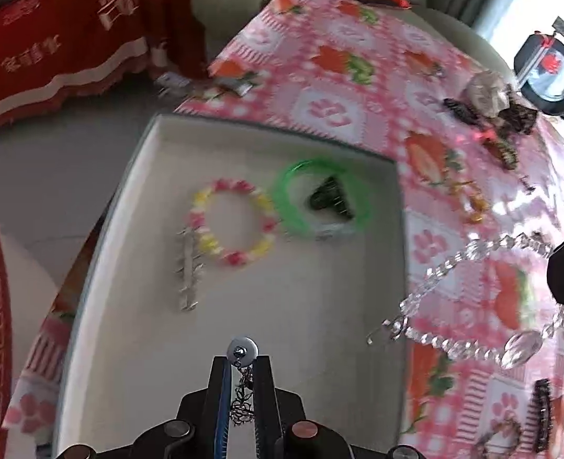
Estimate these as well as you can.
When you look at this picture and think about how far things are from the camera, which would you say is nearer, pixel (x=386, y=67) or pixel (x=235, y=229)? Format: JSON
=> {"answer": "pixel (x=235, y=229)"}
When you look at this picture and think about how far things are from the camera, which would you say is nearer, pixel (x=363, y=410) or pixel (x=359, y=167)? Format: JSON
=> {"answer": "pixel (x=363, y=410)"}
When you look at this picture and think about how far things are from the camera, which would you say is nearer, pixel (x=222, y=393) or pixel (x=185, y=370)? Format: JSON
=> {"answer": "pixel (x=222, y=393)"}
Is pixel (x=167, y=175) out past 40 cm from the camera? Format: JSON
=> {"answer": false}
